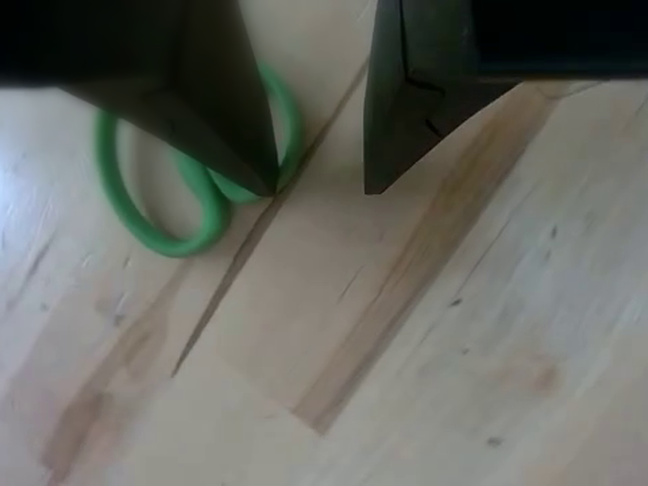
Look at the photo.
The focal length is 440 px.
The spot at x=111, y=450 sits 131 millimetres from the camera.
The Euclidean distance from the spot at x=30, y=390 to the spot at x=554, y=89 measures 168 millimetres.
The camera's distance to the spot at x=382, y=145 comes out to 77 millimetres.
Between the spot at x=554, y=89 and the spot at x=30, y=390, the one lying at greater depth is the spot at x=30, y=390.
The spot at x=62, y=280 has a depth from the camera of 135 millimetres.
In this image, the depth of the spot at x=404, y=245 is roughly 108 millimetres.
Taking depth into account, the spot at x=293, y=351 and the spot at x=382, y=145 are 62 millimetres apart.
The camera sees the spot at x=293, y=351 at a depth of 116 millimetres.
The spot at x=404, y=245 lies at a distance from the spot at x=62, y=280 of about 102 millimetres.
